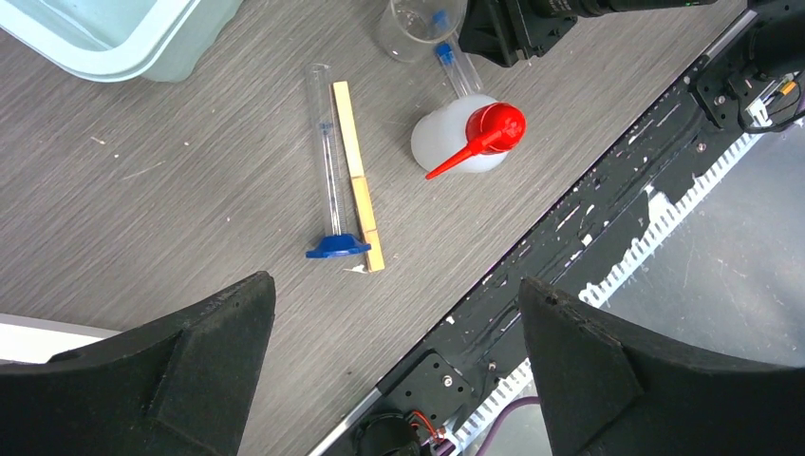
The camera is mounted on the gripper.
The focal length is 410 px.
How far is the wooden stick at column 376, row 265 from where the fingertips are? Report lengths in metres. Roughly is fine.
roughly 0.24 m
